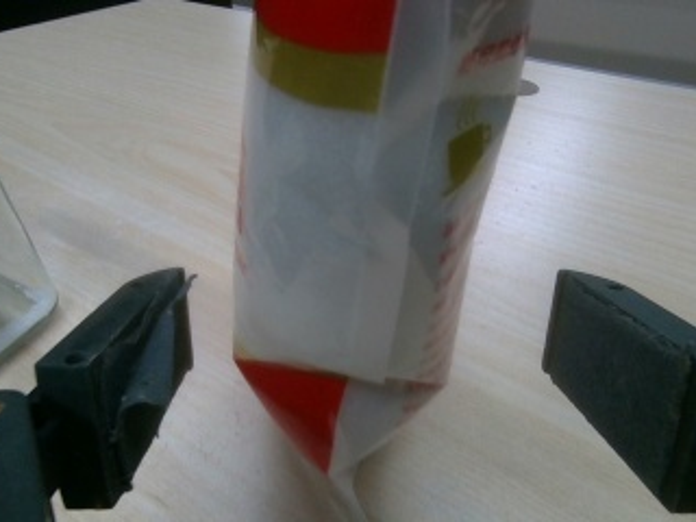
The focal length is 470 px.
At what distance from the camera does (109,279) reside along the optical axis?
0.719 ft

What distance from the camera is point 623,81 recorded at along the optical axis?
41.9 cm

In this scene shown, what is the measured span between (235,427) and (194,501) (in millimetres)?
27

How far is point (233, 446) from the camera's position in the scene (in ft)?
0.526

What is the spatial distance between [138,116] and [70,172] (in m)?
0.083

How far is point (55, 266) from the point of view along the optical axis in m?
0.225

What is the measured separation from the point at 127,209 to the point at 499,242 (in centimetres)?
20.4

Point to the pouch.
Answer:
(353, 218)

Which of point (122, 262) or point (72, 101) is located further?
point (72, 101)

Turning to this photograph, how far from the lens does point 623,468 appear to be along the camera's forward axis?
16.0 centimetres

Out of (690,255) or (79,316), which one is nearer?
(79,316)

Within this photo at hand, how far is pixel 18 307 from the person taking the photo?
0.586 feet

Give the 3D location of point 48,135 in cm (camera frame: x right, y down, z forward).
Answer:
(-21.4, -9.0, 32.5)

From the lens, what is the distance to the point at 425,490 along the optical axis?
152 millimetres

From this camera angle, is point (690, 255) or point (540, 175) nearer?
point (690, 255)

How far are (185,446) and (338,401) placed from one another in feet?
0.273

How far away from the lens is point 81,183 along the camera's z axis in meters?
0.280

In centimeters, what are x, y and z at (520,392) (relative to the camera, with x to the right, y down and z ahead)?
(6.5, 4.9, 18.1)
